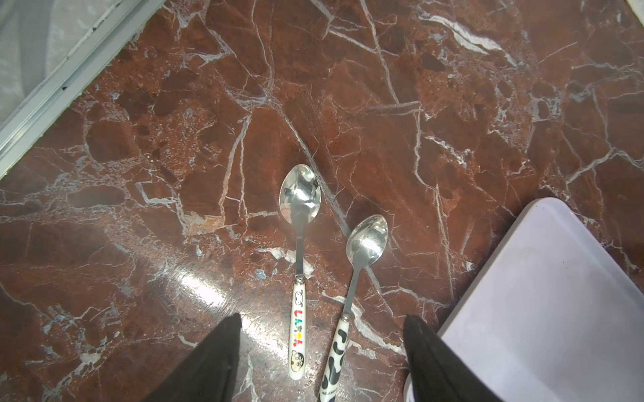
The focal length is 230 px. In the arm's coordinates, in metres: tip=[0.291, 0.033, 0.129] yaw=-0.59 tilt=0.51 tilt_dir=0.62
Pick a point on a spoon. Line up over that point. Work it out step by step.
Spoon: at (370, 235)
Where the gripper would land: (296, 258)
Error right in the image: about 0.062 m
Error up in the image: about 0.021 m
Image right, in the arm's axes = (cos(yaw), sin(yaw)) = (cos(-0.59), sin(-0.59)) = (0.831, -0.556)
Image up, in the arm's axes = (-sin(yaw), cos(yaw)) = (0.556, 0.831)
Move = error right * image right + error up * image up = 0.062 * (0.831, -0.556) + 0.021 * (0.556, 0.831) = (0.063, -0.017) m
Target = tip + move = (0.291, 0.033) + (0.063, -0.017) = (0.354, 0.016) m
Distance to move = sqrt(0.063^2 + (-0.017)^2) = 0.065 m
Lined up before the move (within 0.02 m)? 0.065 >= 0.02, so no
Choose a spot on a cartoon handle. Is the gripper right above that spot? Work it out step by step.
Cartoon handle: at (298, 306)
Where the gripper would land: (296, 258)
Error right in the image: about 0.001 m
Error up in the image: about -0.039 m
Image right, in the arm's axes = (cos(yaw), sin(yaw)) = (cos(-0.59), sin(-0.59)) = (0.831, -0.556)
Image up, in the arm's axes = (-sin(yaw), cos(yaw)) = (0.556, 0.831)
Move = error right * image right + error up * image up = 0.001 * (0.831, -0.556) + (-0.039) * (0.556, 0.831) = (-0.021, -0.033) m
Target = tip + move = (0.291, 0.033) + (-0.021, -0.033) = (0.270, 0.000) m
Distance to move = sqrt((-0.021)^2 + (-0.033)^2) = 0.039 m
Lined up (within 0.02 m)? 0.039 >= 0.02, so no
